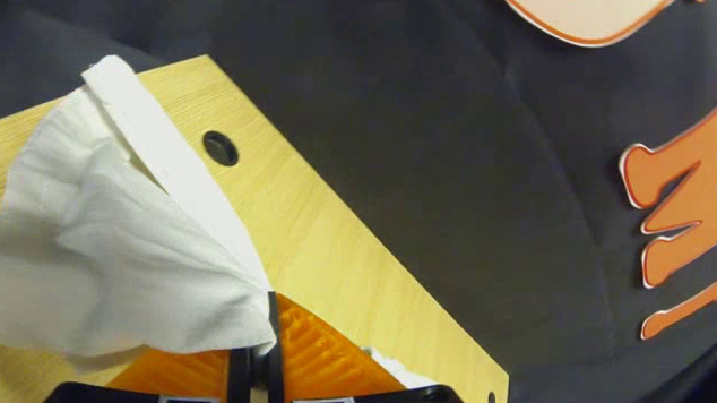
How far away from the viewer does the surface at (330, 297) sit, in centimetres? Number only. 45.0
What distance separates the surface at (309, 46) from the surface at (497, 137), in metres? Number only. 0.286
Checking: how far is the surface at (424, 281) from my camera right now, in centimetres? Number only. 62.7
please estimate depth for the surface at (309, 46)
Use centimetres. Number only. 44.3
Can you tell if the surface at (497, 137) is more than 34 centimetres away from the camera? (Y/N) Y
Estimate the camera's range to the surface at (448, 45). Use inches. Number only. 15.3
